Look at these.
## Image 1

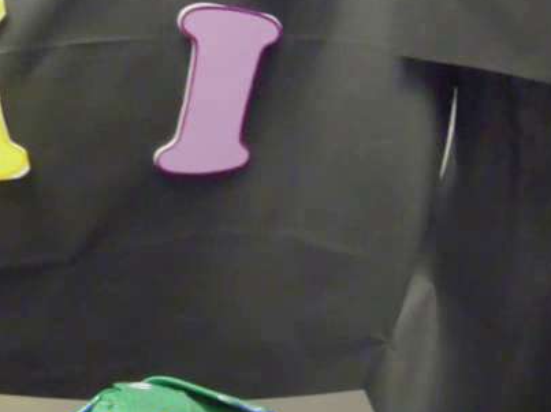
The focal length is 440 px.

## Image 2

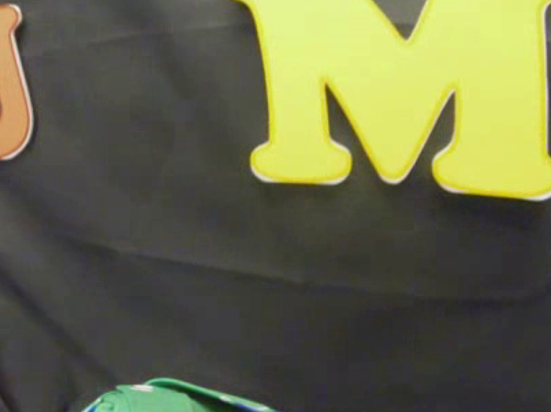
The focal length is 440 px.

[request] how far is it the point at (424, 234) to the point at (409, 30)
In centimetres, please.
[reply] 26.8 cm.
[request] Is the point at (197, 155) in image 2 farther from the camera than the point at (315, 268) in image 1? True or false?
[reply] False.
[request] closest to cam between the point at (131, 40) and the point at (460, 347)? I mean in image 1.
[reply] The point at (131, 40).
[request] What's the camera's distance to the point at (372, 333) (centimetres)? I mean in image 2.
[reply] 60.4 cm.
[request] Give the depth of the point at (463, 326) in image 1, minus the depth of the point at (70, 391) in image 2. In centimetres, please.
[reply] -35.9 cm.
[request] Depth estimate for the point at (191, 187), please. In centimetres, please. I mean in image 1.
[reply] 62.6 cm.
